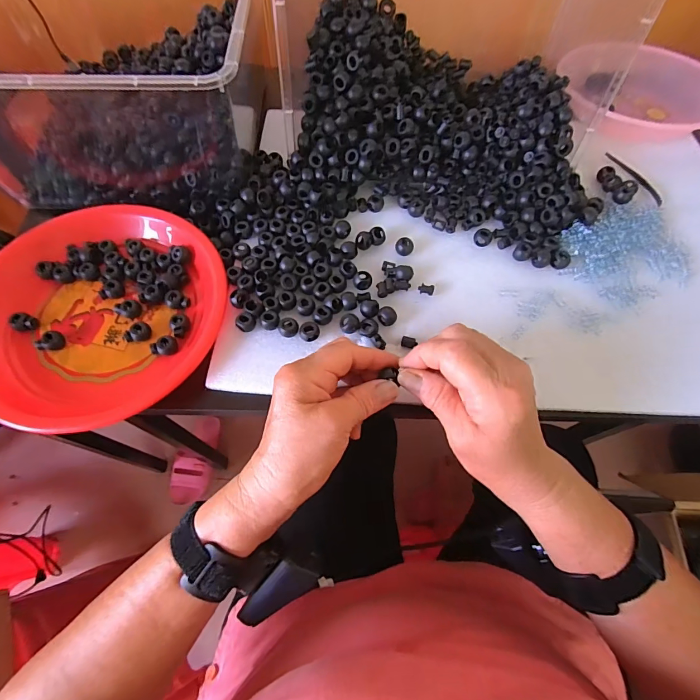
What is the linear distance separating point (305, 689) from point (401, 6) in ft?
2.00

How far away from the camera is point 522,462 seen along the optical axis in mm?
240

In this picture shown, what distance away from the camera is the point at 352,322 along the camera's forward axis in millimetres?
339

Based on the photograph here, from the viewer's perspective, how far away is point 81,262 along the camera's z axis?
373mm

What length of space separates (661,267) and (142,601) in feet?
1.69

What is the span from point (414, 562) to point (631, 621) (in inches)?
9.72

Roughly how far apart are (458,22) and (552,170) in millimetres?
197

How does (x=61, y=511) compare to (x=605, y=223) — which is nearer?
(x=605, y=223)

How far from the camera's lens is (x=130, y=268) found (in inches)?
14.50

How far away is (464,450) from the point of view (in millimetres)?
243

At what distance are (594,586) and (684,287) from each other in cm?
29.2

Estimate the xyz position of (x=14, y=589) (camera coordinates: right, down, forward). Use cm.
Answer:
(-69.2, 49.5, 75.0)

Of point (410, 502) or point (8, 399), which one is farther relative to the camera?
point (410, 502)

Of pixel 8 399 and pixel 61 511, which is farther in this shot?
pixel 61 511

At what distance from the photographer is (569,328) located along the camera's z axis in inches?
13.77

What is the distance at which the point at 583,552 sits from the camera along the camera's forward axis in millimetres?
253

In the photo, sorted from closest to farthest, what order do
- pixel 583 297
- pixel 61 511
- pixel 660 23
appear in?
pixel 583 297, pixel 660 23, pixel 61 511

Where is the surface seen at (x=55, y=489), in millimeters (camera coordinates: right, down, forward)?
(-791, 376, 989)

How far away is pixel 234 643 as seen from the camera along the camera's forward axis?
0.36 meters

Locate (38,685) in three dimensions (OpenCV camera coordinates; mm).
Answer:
(-195, 210, 224)

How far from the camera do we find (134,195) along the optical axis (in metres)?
0.40

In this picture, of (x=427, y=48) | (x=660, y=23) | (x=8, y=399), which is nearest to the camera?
(x=8, y=399)

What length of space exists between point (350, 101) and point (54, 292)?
350mm
